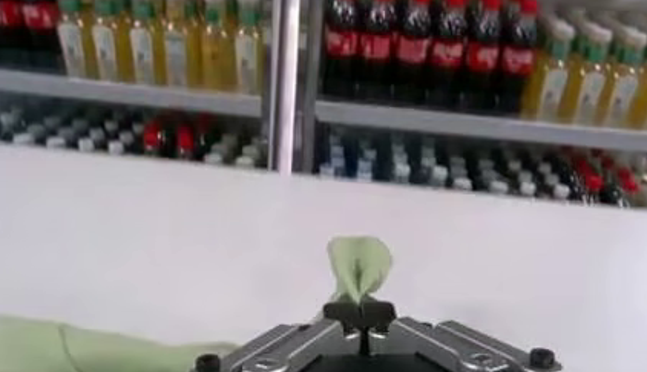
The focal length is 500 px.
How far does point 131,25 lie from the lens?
41.60 inches

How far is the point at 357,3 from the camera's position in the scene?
1.000m

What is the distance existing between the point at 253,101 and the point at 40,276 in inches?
28.65

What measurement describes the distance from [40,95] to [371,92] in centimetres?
89.2

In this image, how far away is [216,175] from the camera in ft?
1.754

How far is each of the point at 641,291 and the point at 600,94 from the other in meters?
0.732

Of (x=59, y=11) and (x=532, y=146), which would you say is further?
(x=532, y=146)

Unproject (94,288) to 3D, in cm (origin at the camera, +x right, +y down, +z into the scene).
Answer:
(-16.0, 7.2, 35.5)

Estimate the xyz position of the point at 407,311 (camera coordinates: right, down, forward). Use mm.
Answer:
(60, 90, 356)

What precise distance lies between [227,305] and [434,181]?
810mm

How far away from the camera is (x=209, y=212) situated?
0.466 metres

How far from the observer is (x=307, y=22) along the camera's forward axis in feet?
3.119

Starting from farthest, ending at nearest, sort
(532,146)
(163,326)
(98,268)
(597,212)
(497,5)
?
1. (532,146)
2. (497,5)
3. (597,212)
4. (98,268)
5. (163,326)

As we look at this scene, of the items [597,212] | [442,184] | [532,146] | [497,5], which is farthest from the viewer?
[532,146]

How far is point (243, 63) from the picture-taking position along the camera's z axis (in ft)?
3.433

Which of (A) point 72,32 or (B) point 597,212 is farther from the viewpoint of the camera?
(A) point 72,32

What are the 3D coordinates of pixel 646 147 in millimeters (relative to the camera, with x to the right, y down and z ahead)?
(673, -80, 1012)

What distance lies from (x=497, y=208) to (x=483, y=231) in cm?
5.7

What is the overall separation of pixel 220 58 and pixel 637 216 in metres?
0.824

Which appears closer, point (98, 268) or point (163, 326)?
point (163, 326)

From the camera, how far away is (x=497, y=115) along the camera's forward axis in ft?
3.410

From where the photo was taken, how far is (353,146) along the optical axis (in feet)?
4.176

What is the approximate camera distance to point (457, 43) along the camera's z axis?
99.6cm
